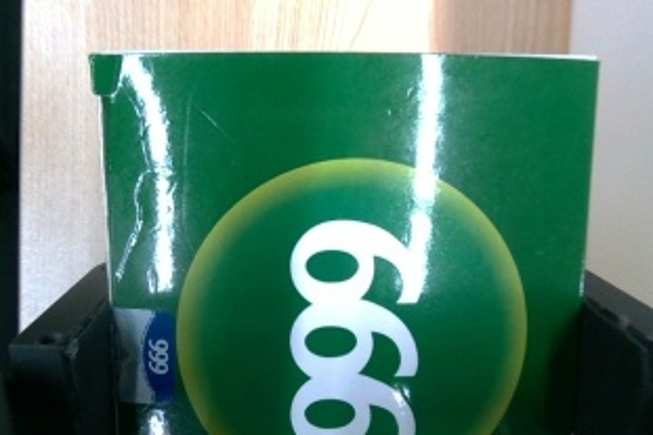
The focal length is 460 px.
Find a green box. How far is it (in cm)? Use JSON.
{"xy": [349, 190], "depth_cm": 7.3}
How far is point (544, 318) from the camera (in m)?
0.08
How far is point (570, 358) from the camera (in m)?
0.08
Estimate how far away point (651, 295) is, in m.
0.19
